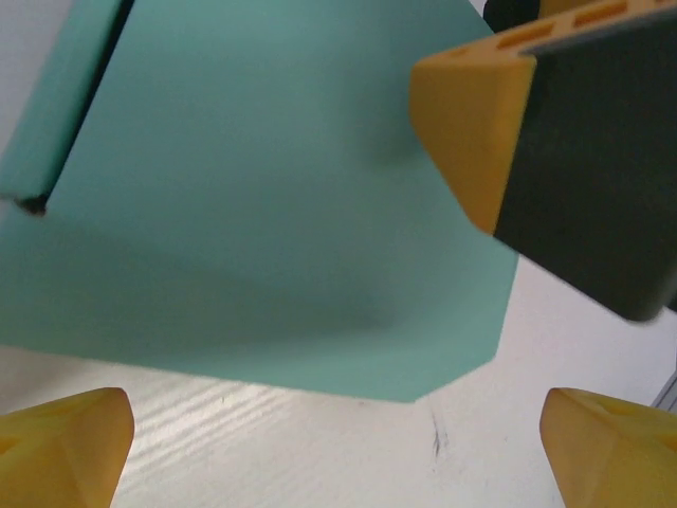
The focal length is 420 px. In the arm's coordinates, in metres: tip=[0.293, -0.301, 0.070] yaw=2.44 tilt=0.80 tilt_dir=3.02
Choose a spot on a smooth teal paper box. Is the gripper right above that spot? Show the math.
Smooth teal paper box: at (286, 134)
Where the gripper would land: (238, 356)
Gap right in the picture ≈ -0.011 m (measured in the arm's xy plane; from this camera angle, the point appears right of the landing spot)
Gap up in the picture ≈ 0.060 m
Picture right, in the arm's axes = (cos(yaw), sin(yaw)) = (cos(2.44), sin(2.44)) = (-0.764, 0.645)
Picture up, in the arm's axes = (-sin(yaw), cos(yaw)) = (-0.645, -0.764)
Move = gap right × picture right + gap up × picture up = -0.011 × (-0.764, 0.645) + 0.060 × (-0.645, -0.764) = (-0.030, -0.053) m
New position = tip + move = (0.293, -0.301) + (-0.030, -0.053) = (0.263, -0.354) m
Distance to move = √((-0.030)² + (-0.053)²) = 0.061 m
Lined up (within 0.02 m)? 0.061 ≥ 0.02, so no
